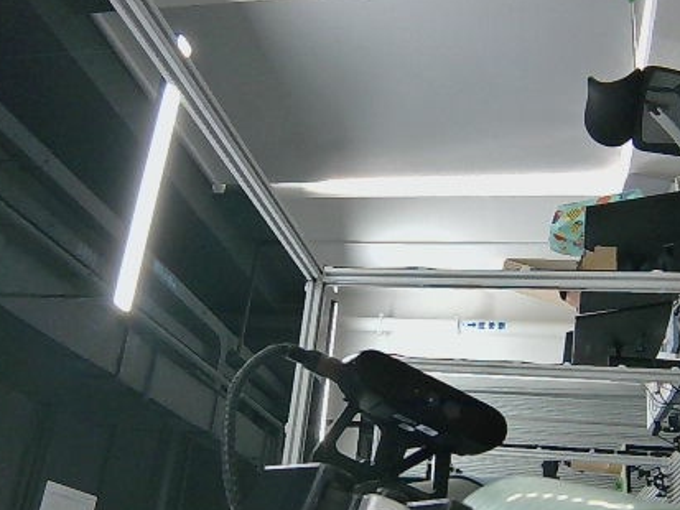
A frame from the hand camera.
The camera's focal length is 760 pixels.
Depth reading at pixel <642, 83> (centimetres)? A rough figure will do. Leave out the unit.
Answer: 293
Does the camera see pixel <425, 278> at a greater distance than pixel <392, 382>?
Answer: yes
Pixel <336, 451> is less than 20 centimeters from camera, true?
Answer: no
